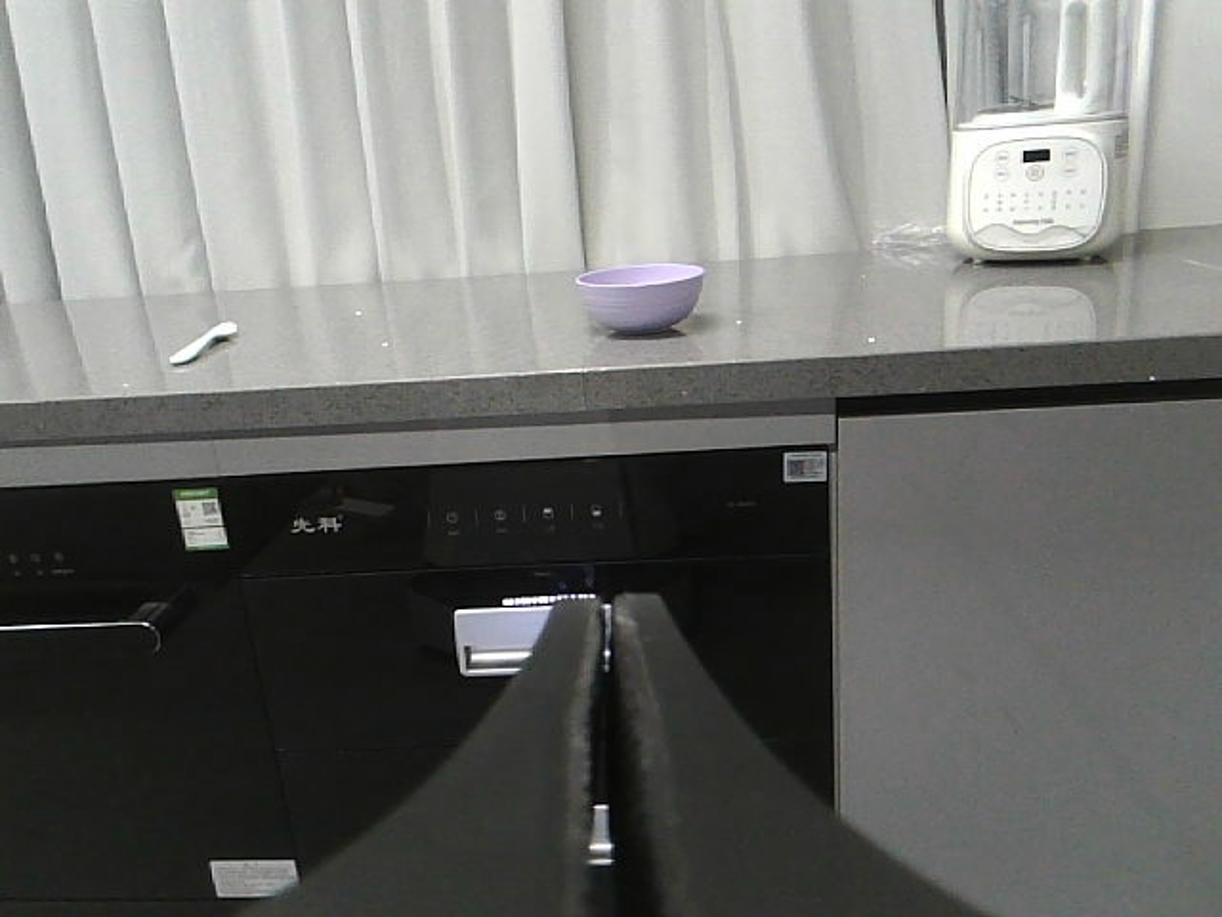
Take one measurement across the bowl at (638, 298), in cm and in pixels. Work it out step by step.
Actual span ≈ 11.4 cm
Opposite edges: (583, 298), (697, 298)
Apparent span = 697 - 583 = 114 px
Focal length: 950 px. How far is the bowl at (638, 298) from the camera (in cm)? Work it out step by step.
Distance from the camera = focal length · actual span / apparent span = 950 · 11.4 / 114 = 95.0 cm
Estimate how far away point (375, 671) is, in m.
0.978
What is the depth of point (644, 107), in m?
1.390
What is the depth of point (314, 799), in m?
1.033
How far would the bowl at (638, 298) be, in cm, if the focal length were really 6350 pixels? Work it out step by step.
Distance from the camera = focal length · actual span / apparent span = 6350 · 11.4 / 114 = 635.0 cm
